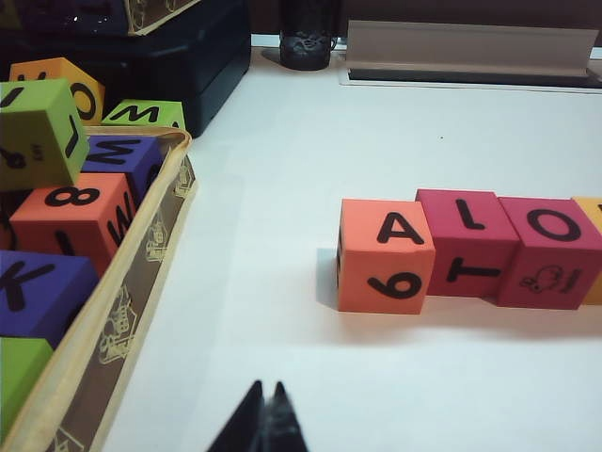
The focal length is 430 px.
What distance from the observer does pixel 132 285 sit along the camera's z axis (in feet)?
0.81

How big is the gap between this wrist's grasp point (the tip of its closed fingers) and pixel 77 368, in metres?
0.12

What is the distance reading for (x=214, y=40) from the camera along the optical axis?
457 mm

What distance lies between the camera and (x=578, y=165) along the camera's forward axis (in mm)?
419

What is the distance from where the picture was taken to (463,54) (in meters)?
0.65

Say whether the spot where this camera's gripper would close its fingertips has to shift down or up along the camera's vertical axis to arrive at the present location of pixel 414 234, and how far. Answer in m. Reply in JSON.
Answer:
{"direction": "up", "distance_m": 0.034}

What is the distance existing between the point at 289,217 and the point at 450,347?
0.16 metres

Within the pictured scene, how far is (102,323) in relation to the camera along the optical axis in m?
0.20

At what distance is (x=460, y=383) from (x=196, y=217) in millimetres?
223

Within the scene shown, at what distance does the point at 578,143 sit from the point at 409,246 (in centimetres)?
32.8

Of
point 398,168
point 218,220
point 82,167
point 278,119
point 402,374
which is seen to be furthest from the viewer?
point 278,119

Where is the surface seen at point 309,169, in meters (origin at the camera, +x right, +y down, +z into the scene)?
(0.001, -0.054, 0.403)

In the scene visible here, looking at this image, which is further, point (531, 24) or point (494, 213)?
point (531, 24)

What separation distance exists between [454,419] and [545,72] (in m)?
0.60

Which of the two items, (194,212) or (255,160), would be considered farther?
(255,160)

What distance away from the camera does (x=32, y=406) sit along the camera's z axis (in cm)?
16.0

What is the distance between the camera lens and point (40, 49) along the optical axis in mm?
383

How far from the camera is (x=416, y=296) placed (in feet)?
0.84

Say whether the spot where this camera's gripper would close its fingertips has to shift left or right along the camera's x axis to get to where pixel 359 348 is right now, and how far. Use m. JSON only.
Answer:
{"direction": "right", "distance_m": 0.038}

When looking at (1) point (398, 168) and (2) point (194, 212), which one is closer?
(2) point (194, 212)

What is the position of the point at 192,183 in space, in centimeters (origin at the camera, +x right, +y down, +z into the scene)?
(-10.0, -3.8, 36.6)

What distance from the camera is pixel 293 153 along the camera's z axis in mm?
428

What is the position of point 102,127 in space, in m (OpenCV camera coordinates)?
(-0.165, -0.080, 0.345)

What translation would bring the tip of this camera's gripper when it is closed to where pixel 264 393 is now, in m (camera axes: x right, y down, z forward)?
(-0.014, 0.049, 0.128)

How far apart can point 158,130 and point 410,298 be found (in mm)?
236

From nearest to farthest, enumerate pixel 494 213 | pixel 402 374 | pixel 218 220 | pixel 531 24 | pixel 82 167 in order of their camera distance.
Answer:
pixel 402 374 < pixel 494 213 < pixel 82 167 < pixel 218 220 < pixel 531 24

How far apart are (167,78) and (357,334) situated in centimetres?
29.3
